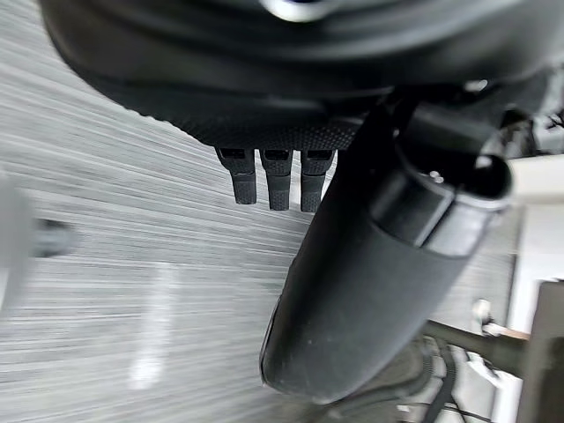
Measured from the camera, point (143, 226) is 57.0 cm away.
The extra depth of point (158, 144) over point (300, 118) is 52.0 cm.
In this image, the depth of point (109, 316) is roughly 53.8 cm.
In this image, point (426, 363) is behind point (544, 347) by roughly 25.4 cm.
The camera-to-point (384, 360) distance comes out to 6.5 cm.
